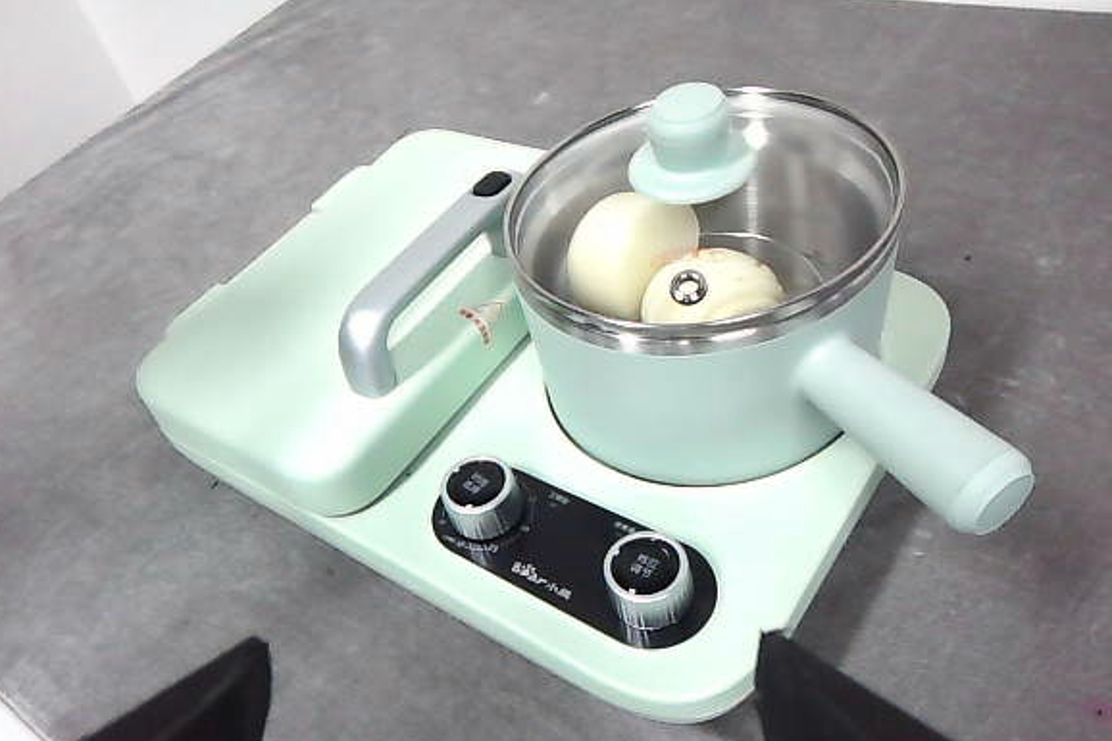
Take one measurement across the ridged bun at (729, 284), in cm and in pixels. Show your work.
Real size ≈ 5.3 cm
Opposite edges: (647, 290), (777, 281)
Size in pixels = √((777 - 647)² + (290 - 281)²) = 130 px
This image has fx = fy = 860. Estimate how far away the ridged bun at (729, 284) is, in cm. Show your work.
Depth = focal length · real size / size in pixels = 860 · 5.3 / 130 = 35.1 cm
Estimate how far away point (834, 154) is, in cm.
35.3
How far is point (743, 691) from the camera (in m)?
0.320
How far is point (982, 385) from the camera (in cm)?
44.1
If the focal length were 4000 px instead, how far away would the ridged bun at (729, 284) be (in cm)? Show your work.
Depth = focal length · real size / size in pixels = 4000 · 5.3 / 130 = 163.1 cm
